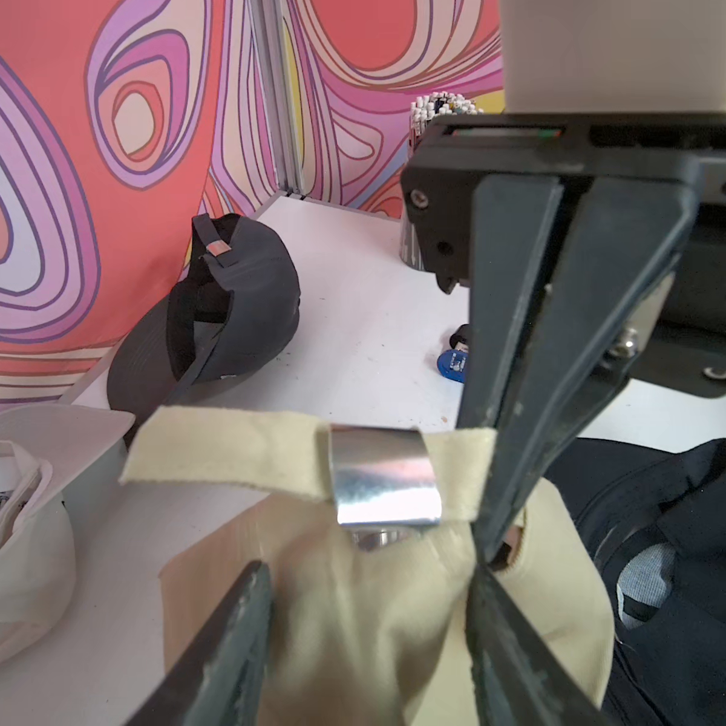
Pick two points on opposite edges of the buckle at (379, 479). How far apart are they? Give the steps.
True span ~ 2.1 cm
Endpoints: (331, 493), (432, 465)
Apparent span = sqrt((432 - 331)**2 + (493 - 465)**2) = 105 px
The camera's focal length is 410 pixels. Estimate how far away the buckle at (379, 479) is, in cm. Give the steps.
Distance from the camera = focal length * true span / apparent span = 410 * 2.1 / 105 = 8.2 cm
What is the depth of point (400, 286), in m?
0.562
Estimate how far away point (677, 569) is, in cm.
31.1
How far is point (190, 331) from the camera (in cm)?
46.7
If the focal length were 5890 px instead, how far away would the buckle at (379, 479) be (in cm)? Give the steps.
Distance from the camera = focal length * true span / apparent span = 5890 * 2.1 / 105 = 117.8 cm
